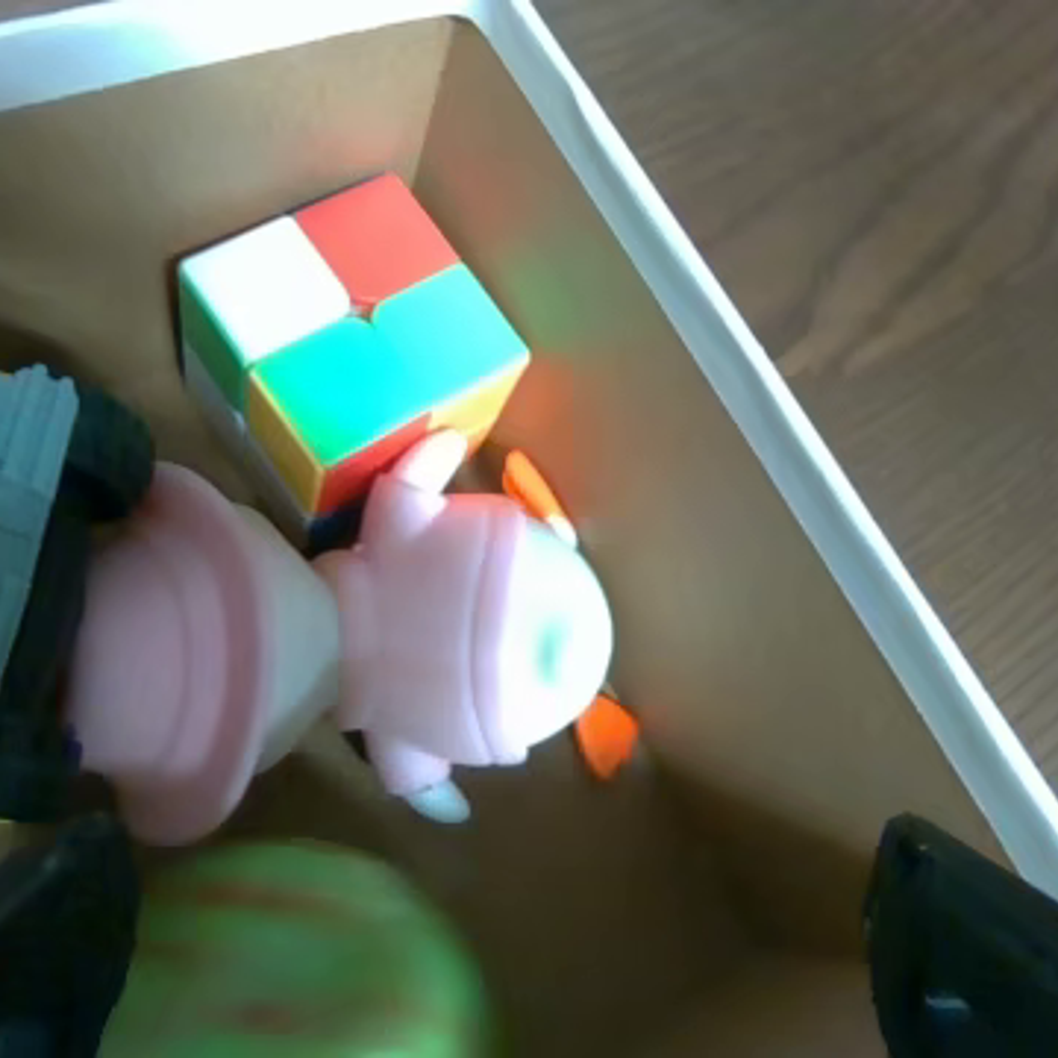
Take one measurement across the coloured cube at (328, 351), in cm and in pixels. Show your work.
Physical size: about 6.2 cm
Edges: (209, 415), (471, 277)
Size in pixels = sqrt((471 - 209)^2 + (415 - 277)^2) = 296 px
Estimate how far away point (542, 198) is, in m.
0.159
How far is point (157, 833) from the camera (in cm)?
14.8
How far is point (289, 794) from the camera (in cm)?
19.5
